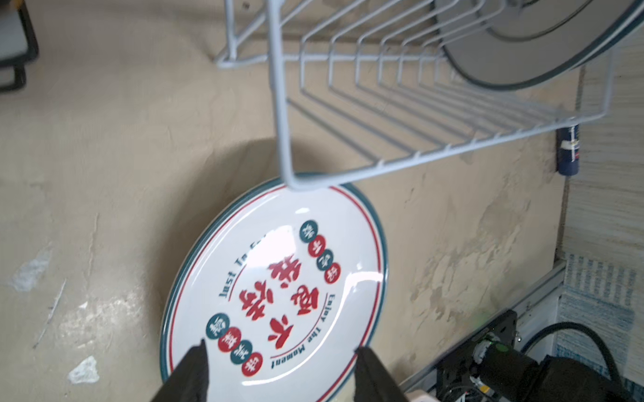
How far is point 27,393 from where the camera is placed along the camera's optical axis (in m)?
0.17

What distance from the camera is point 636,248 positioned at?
2.009 ft

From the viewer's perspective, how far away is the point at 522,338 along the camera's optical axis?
2.027ft

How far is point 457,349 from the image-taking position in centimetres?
47.9

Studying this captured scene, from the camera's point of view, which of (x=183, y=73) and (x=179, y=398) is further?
(x=183, y=73)

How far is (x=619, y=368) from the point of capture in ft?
2.21

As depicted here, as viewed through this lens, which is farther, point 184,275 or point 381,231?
point 381,231

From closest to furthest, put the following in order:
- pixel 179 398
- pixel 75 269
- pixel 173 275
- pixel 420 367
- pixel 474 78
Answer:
1. pixel 179 398
2. pixel 75 269
3. pixel 173 275
4. pixel 474 78
5. pixel 420 367

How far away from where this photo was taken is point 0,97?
0.440 ft

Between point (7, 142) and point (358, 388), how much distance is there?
0.19 m

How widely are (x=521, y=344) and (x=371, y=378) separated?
0.65 metres

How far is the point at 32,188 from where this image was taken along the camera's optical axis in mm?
149

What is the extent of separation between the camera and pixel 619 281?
2.103 feet

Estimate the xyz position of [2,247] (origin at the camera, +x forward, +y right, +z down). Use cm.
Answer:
(14.6, -16.9, 2.3)

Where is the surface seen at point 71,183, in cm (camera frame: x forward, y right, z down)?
(15.9, -14.1, -0.9)

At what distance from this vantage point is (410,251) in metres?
0.37

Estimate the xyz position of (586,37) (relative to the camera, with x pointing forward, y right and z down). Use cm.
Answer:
(19.0, 14.4, -8.5)

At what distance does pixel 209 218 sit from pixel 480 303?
1.445ft

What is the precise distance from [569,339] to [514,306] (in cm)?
25.1

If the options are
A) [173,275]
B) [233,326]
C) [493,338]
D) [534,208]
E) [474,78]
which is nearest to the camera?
[173,275]

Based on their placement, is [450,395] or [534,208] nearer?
[450,395]

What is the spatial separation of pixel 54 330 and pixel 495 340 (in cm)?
54.3
